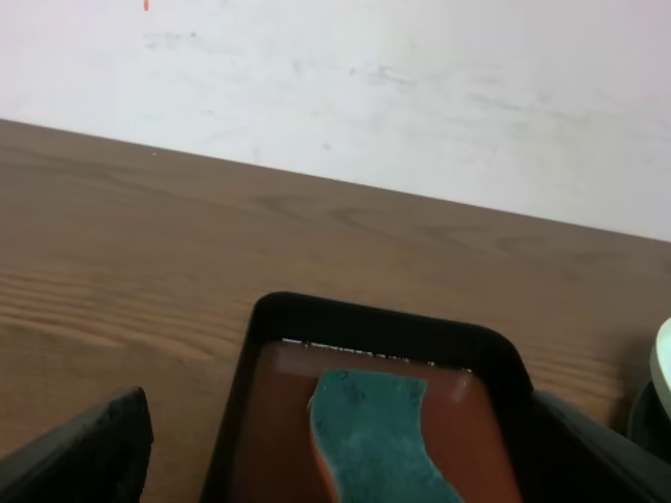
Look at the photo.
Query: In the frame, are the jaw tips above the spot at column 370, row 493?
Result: yes
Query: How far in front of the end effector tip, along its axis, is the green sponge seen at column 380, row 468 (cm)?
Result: 9.1 cm
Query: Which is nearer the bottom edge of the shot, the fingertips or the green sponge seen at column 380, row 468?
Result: the green sponge seen at column 380, row 468
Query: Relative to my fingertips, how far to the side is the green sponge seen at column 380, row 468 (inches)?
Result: 0.9 in right
